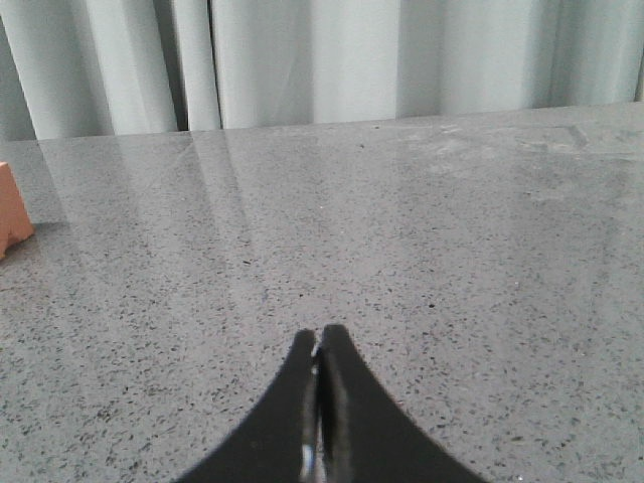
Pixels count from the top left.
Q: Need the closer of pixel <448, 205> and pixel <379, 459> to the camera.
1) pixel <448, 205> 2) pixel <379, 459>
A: 2) pixel <379, 459>
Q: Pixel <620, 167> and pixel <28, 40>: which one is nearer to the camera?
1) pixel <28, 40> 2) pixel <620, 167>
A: 2) pixel <620, 167>
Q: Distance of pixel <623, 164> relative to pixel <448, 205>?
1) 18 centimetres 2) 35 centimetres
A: 1) 18 centimetres
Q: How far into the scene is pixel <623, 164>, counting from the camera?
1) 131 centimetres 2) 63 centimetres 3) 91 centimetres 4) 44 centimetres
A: 4) 44 centimetres
